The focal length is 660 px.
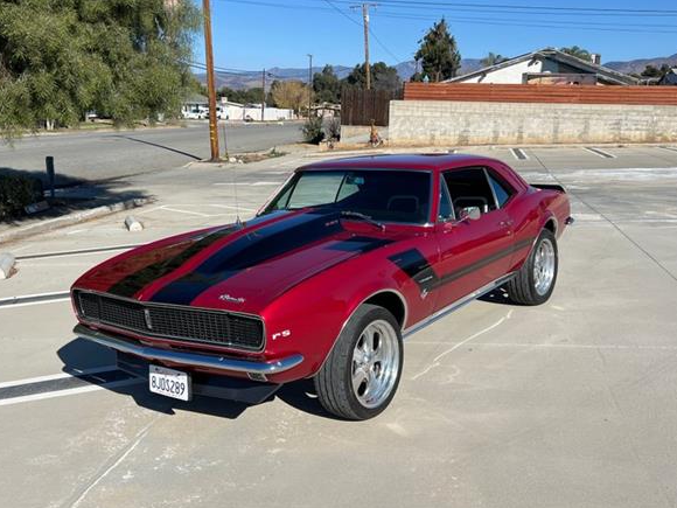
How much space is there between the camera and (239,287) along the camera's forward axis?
3.54 metres

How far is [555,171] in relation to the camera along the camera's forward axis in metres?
19.0

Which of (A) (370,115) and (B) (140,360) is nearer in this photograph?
(B) (140,360)

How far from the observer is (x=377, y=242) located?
425cm

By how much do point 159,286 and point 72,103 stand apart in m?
7.06

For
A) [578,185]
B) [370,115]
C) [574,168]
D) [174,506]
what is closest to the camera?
[174,506]

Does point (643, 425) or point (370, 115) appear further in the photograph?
point (370, 115)

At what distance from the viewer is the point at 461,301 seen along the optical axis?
4910 millimetres

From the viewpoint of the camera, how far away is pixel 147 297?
3.67m

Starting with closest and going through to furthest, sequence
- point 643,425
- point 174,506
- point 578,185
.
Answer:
point 174,506 < point 643,425 < point 578,185

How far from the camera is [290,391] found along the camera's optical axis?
4427 millimetres

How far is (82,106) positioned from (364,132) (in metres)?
24.3

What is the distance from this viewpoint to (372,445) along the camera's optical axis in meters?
3.67

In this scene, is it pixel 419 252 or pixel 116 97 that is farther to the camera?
pixel 116 97

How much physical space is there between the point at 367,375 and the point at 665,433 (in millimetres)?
1707

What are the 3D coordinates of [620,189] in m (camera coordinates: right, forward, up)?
(6.22, 14.63, 1.42)

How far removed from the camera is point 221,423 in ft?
13.2

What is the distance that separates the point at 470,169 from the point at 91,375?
3.36 meters

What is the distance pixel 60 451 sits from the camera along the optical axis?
373 cm

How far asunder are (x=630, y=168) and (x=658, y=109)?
457 inches

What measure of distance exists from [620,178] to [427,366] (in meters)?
14.0

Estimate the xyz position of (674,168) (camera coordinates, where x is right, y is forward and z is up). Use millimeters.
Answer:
(9526, 18831, 2418)

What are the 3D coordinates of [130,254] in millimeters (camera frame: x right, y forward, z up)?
(-1426, 4542, 0)
